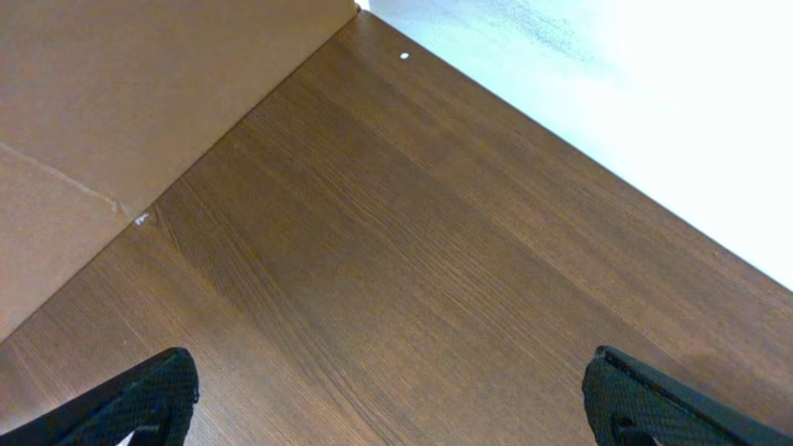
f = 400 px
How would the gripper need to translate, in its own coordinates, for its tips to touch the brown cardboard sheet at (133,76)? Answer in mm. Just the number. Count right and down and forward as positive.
-261, -31, 345

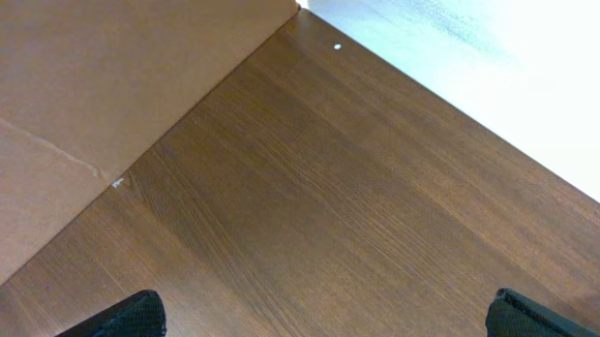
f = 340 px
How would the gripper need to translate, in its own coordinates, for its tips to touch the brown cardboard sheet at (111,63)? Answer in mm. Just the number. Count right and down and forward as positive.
-261, -31, 345

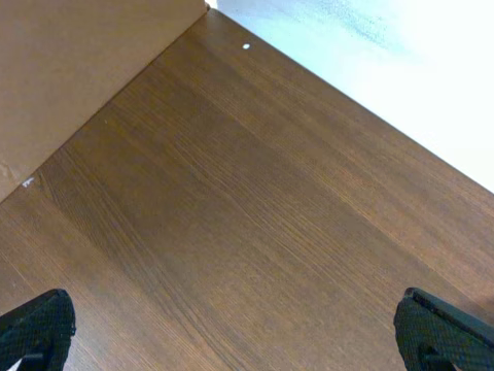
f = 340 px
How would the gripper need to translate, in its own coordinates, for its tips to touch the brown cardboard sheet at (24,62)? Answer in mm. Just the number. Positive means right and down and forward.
-259, -31, 348

